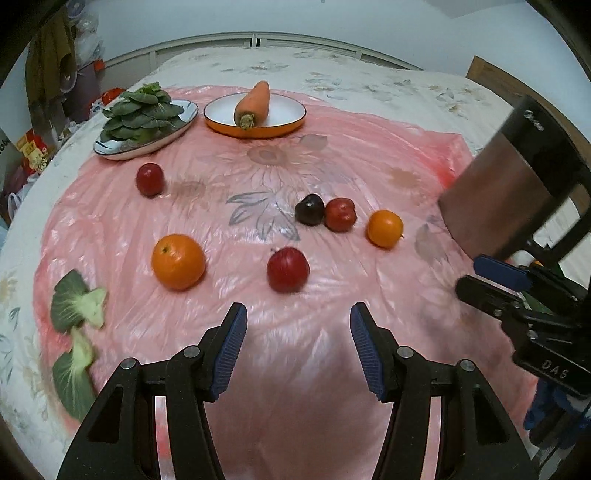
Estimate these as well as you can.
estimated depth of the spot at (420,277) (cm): 19.8
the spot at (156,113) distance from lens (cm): 22.6
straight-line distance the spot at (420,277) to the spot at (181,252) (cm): 21.3
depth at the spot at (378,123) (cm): 37.3
